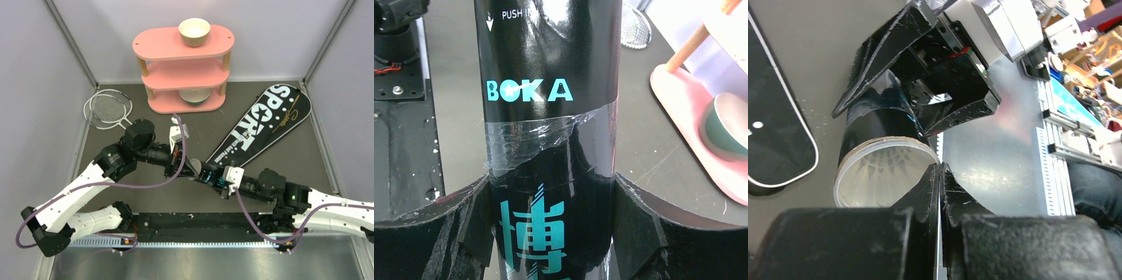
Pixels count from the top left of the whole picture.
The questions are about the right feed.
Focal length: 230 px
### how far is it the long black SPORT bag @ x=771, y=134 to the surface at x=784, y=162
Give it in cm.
4.7 cm

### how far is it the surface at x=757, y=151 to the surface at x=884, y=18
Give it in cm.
41.7 cm

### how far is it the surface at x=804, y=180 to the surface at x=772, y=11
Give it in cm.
32.9 cm

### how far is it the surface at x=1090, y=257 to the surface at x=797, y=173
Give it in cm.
39.3 cm

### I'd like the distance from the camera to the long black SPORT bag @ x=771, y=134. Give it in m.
0.341 m

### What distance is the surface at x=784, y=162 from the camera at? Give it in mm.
338 mm

